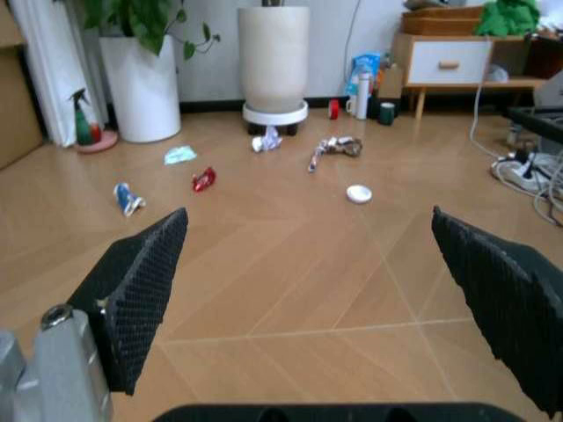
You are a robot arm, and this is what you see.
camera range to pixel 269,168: 1.33 m
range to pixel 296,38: 1.48 m
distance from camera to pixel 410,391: 0.56 m
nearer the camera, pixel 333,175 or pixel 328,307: Pixel 328,307
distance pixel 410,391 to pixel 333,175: 0.82 m
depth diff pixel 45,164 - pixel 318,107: -0.74 m
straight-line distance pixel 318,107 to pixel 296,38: 0.69 m
